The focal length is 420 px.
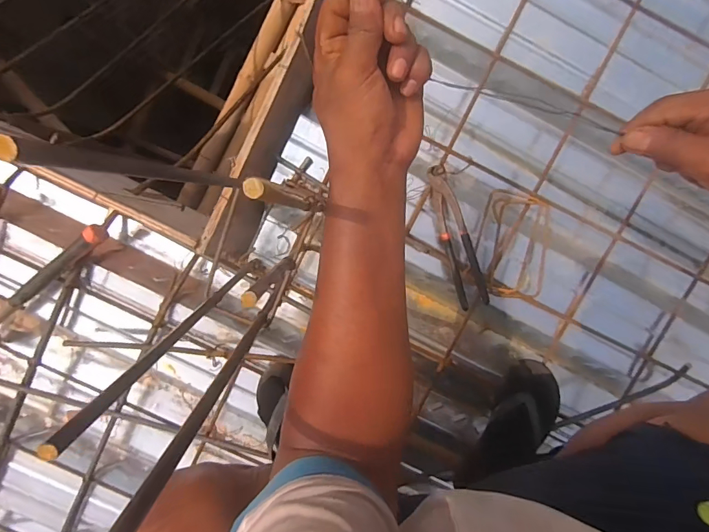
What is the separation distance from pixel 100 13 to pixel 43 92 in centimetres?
47.2

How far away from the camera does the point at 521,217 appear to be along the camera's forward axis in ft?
2.24

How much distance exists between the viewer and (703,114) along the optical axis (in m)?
0.28

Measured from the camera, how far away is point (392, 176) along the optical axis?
0.30m

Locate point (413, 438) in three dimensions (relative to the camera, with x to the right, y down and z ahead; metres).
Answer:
(0.103, 0.300, 0.725)

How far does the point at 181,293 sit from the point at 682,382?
2.766 ft

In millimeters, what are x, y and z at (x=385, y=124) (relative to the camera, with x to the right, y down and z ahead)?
(20, -93, 275)

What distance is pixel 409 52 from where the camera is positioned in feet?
0.92

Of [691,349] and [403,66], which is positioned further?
[691,349]

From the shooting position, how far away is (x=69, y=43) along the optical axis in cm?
183.9

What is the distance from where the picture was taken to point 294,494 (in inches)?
10.00

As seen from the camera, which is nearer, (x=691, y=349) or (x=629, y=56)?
(x=629, y=56)

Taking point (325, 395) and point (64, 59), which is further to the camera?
point (64, 59)

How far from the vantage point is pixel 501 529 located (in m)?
0.30

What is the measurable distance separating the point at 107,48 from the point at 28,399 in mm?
1936

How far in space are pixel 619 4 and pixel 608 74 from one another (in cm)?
9.7

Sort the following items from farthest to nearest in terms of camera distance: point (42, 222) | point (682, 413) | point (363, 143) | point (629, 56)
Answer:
point (42, 222)
point (629, 56)
point (682, 413)
point (363, 143)

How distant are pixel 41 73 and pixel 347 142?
6.856 feet

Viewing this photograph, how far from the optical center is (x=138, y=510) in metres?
0.18

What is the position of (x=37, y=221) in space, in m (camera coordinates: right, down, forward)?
(-0.527, -0.075, 0.693)

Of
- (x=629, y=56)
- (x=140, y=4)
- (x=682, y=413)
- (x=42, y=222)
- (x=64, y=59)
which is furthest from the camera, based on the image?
(x=140, y=4)

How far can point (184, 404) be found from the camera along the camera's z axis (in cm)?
76.1

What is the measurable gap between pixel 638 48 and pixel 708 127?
451 millimetres
